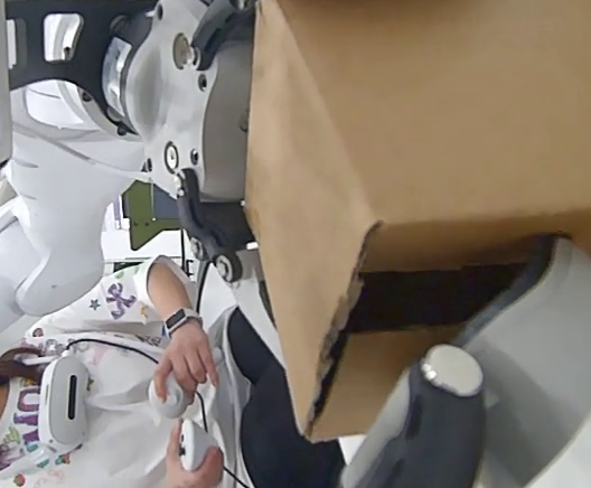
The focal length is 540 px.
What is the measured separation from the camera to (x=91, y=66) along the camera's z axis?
0.20 m

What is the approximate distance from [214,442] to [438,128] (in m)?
0.83

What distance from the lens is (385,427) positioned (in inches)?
3.28

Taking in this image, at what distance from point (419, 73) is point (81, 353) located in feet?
3.02

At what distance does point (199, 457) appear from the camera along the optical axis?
2.673ft

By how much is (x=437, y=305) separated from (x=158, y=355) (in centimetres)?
86.5

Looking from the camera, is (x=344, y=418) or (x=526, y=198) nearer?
(x=526, y=198)

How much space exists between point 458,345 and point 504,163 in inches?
1.25

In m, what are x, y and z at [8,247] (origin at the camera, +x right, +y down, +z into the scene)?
(-0.277, 0.004, 0.480)

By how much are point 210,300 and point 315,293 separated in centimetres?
94.6

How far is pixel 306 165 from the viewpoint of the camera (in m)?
0.11

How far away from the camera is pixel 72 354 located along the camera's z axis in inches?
34.89

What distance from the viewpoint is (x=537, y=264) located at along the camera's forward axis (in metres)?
0.10

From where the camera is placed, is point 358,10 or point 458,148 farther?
point 358,10

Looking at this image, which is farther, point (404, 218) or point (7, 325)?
point (7, 325)

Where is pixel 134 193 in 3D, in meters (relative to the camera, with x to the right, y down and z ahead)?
(-0.307, -0.102, 0.997)

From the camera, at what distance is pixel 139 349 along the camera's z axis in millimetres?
911

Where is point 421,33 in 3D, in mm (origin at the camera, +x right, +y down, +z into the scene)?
(27, -45, 117)

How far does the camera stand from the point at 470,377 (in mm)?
83

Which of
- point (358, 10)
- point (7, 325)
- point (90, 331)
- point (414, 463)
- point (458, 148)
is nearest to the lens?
point (414, 463)

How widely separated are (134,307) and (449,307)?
884 millimetres

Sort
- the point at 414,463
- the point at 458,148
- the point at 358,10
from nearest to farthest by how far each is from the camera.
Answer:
the point at 414,463 < the point at 458,148 < the point at 358,10

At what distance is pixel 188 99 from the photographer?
17.3 cm
